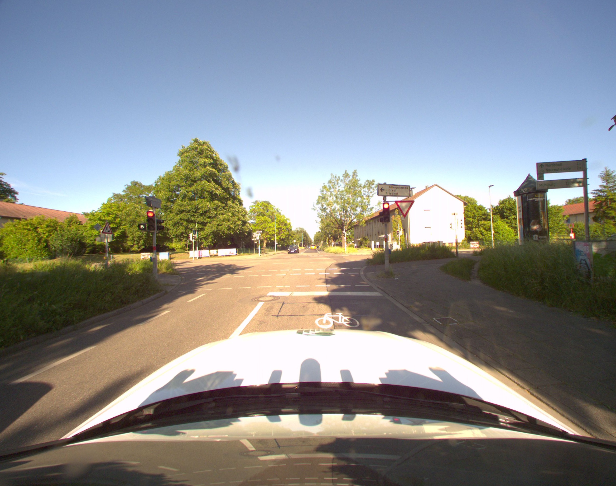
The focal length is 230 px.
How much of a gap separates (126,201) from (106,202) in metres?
5.67

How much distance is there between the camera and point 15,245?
29.5 m

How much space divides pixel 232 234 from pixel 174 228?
23.2ft

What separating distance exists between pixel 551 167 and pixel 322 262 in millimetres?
13920

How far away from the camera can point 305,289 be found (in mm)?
7536

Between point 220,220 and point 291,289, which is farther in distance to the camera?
point 220,220

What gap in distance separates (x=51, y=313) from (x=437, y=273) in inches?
438

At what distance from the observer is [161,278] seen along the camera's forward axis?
7916 mm

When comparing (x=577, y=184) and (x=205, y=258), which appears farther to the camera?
(x=205, y=258)

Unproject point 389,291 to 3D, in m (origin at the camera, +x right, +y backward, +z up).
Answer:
(2.31, -6.87, -1.47)

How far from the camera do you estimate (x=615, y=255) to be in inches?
195

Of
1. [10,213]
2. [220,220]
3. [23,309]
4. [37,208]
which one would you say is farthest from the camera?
[37,208]

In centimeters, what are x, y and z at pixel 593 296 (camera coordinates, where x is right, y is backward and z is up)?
(514, -421, -100)

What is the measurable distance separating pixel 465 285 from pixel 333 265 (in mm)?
8825

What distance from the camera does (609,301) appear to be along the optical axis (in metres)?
4.07

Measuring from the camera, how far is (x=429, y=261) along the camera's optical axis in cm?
1236

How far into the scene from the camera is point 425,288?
6.88m

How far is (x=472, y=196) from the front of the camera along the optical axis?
3065 inches

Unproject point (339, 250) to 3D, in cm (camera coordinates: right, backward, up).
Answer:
(400, -3359, -129)

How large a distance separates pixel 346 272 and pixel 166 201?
2693 cm

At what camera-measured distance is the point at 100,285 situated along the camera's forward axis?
5.89 meters

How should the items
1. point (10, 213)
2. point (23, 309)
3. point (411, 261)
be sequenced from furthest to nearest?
point (10, 213)
point (411, 261)
point (23, 309)

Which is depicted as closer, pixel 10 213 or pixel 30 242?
pixel 30 242
